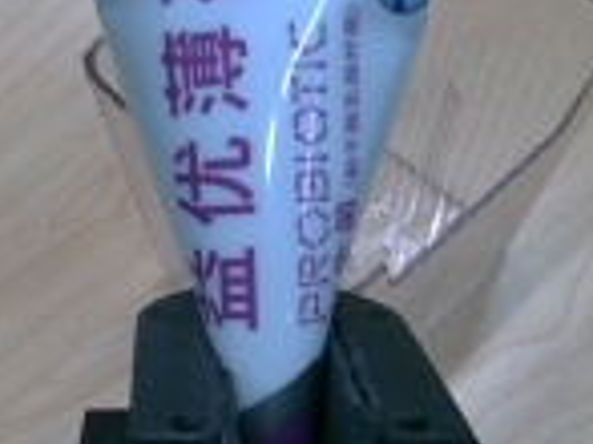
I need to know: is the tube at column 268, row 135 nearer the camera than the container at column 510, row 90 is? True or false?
True.
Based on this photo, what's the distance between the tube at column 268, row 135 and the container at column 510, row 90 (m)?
I'd say 0.209 metres.
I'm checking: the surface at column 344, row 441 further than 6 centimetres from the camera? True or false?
True.
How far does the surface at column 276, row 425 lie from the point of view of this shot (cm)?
About 9.0 centimetres from the camera.
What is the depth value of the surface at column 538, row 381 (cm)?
Its depth is about 29.7 centimetres.
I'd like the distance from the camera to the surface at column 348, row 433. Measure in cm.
Maybe 8.4 centimetres.
